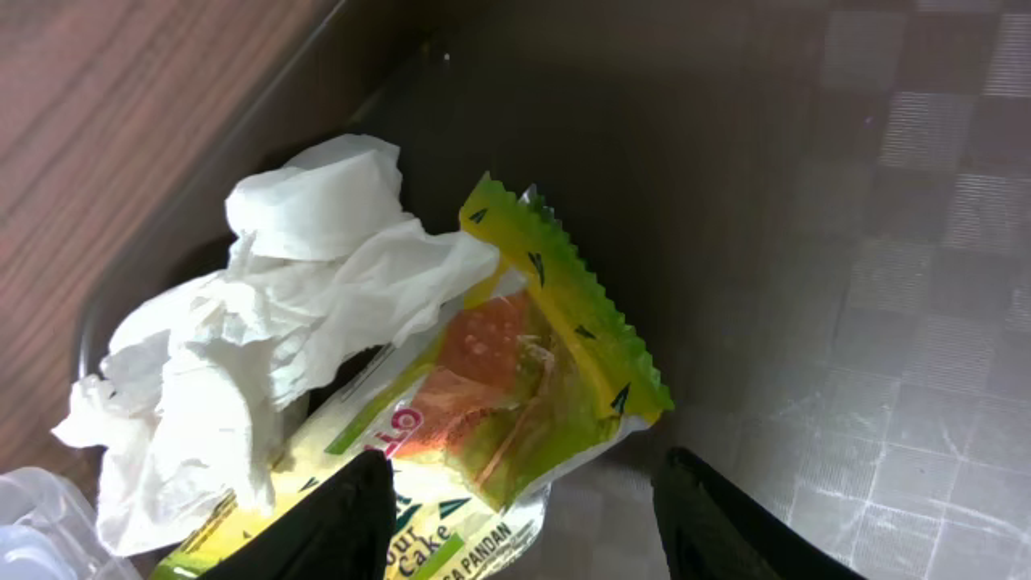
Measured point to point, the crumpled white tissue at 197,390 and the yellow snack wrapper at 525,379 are 6.2 centimeters apart.
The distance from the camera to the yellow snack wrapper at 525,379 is 10.5 centimeters.
